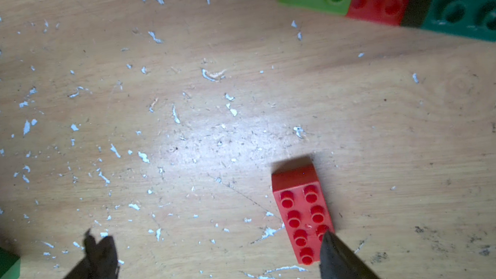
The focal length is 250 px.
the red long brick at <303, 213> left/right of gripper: Right.
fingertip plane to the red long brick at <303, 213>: 6.0 cm.
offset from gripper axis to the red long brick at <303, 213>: 6.1 cm to the right / 4.9 cm down.
